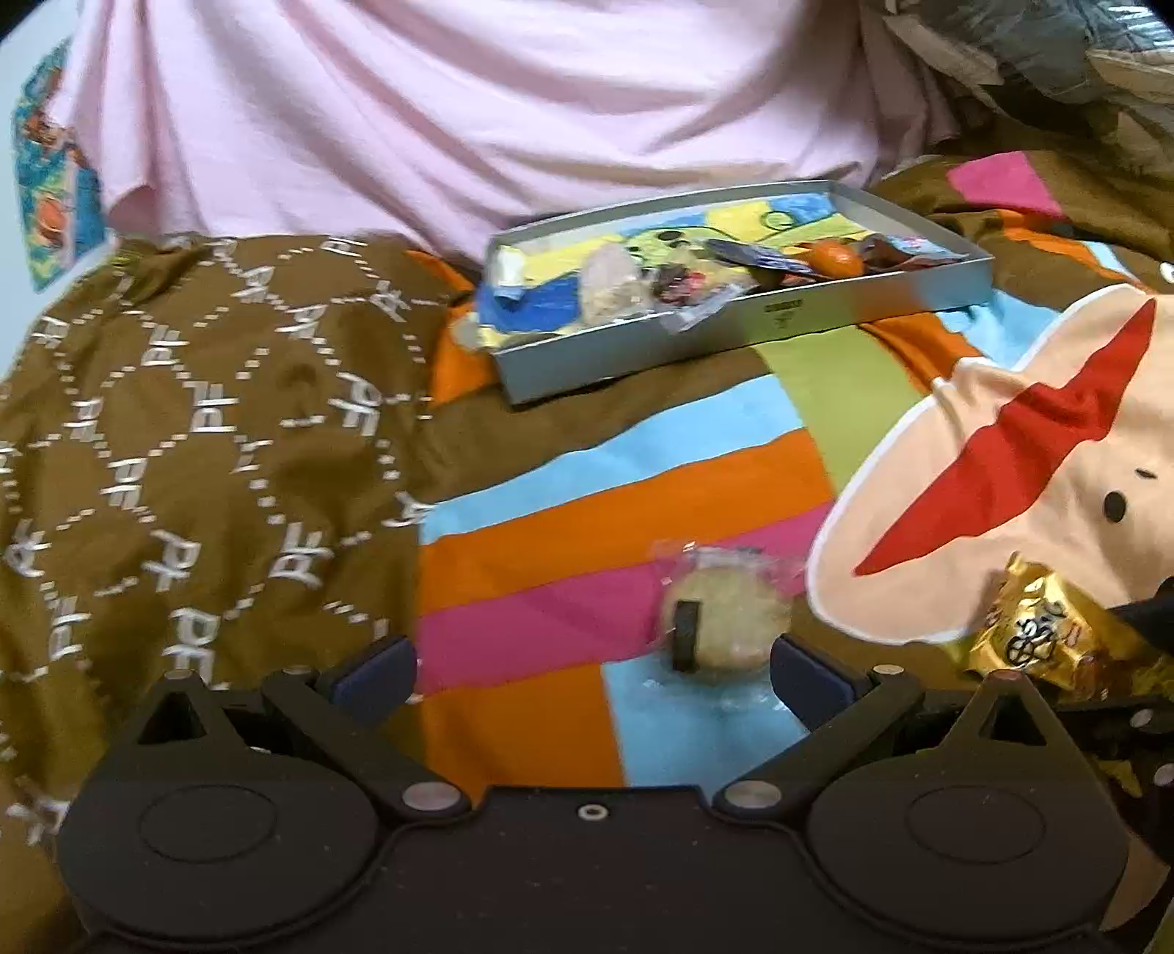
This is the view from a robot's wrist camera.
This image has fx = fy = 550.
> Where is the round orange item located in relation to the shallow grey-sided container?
The round orange item is inside the shallow grey-sided container.
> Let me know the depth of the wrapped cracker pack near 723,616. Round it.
~7 in.
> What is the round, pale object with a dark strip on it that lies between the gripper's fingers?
It appears to be a round cracker with a dark strip, sealed in a clear wrapper.
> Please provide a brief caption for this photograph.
Gripper above wrapped snacks on colourful fabric
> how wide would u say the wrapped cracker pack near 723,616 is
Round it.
~2 in.
